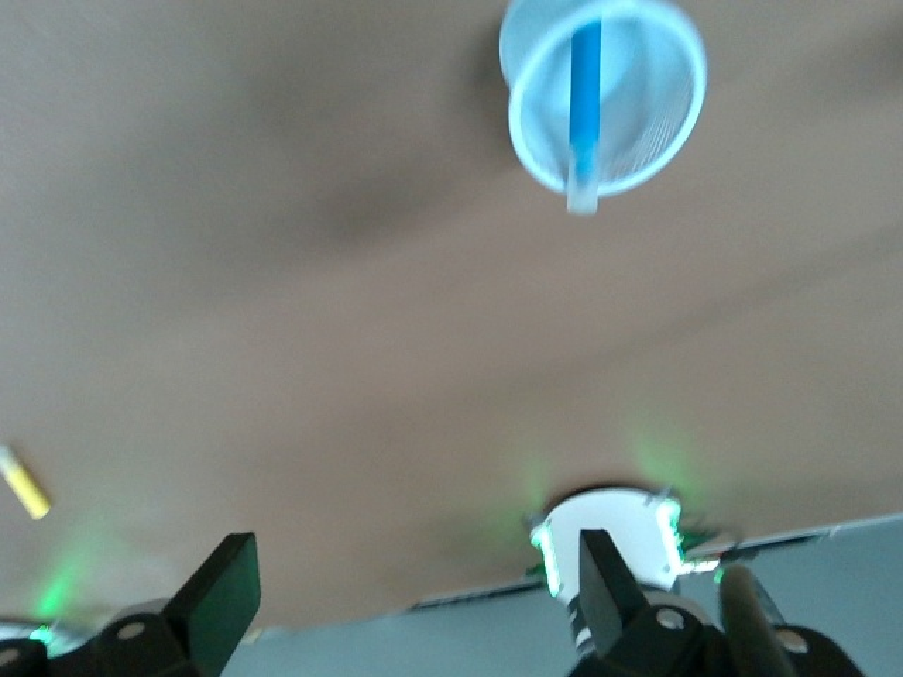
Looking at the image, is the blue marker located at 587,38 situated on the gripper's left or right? right
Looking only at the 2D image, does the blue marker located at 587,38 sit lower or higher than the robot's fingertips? higher
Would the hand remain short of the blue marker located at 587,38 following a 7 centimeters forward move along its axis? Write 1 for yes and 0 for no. 1
